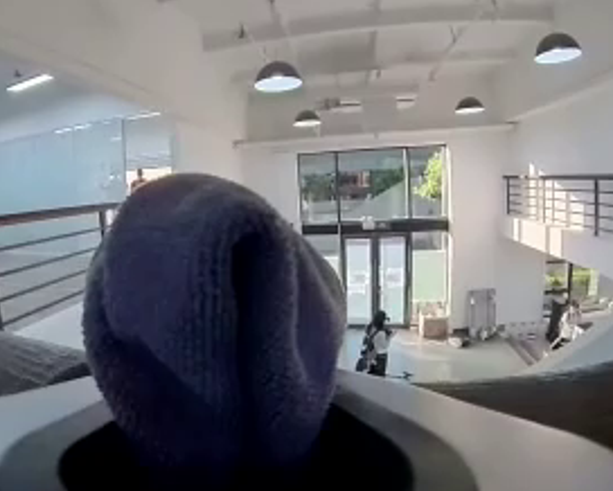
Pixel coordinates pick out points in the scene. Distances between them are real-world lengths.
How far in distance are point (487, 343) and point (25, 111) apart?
1018.0 cm

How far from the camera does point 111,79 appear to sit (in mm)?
2607

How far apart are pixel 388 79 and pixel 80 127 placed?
5525 millimetres

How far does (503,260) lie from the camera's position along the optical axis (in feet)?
22.178

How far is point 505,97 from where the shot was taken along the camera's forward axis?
5423mm

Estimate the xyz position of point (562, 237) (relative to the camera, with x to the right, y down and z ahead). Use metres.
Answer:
(3.833, -0.044, 4.631)

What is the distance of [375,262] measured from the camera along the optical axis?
24.454ft

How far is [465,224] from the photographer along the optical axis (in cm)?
672.5

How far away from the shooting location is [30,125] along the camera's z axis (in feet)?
15.145

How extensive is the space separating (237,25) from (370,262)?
17.493 feet

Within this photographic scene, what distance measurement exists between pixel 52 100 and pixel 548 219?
855.7 cm

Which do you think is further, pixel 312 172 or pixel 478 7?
pixel 312 172

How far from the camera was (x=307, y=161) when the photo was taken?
23.321 ft

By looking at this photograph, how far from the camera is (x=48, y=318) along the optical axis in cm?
214.0

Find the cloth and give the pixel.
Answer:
(201, 314)

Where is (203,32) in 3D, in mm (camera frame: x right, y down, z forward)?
(-1411, -3084, 4185)

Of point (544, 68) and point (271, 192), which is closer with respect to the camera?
point (544, 68)

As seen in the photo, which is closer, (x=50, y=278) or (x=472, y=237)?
(x=50, y=278)
